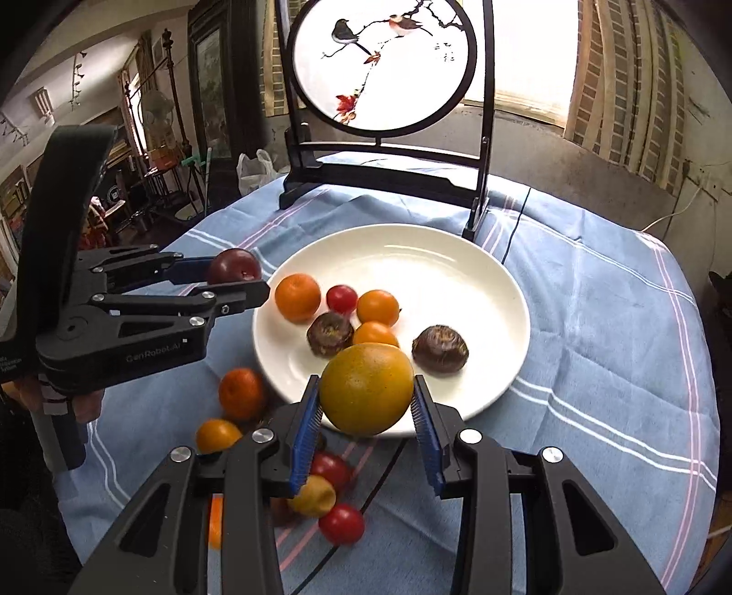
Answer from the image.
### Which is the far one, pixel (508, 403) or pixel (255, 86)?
Pixel (255, 86)

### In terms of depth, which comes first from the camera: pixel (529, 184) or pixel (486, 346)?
Pixel (486, 346)

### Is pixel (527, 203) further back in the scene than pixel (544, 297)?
Yes

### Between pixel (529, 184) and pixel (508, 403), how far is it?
38.4 inches

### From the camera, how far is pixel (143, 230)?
93.9 inches

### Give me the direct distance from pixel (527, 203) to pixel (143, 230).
140.1 inches

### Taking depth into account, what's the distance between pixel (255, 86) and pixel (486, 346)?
65.1 inches

